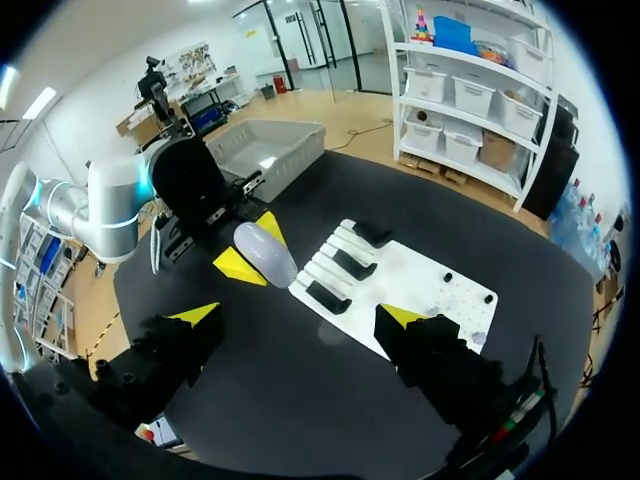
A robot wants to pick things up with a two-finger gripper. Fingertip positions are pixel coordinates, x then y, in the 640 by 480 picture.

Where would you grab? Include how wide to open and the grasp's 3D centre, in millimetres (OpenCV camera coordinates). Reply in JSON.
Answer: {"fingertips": [[345, 281], [361, 258]], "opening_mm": 42, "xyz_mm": [67, 52, 294]}

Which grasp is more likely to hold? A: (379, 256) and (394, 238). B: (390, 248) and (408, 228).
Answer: A

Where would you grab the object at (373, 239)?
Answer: [[362, 249], [382, 229]]

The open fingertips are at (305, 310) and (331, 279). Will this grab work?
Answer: Yes

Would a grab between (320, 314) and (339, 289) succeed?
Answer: Yes

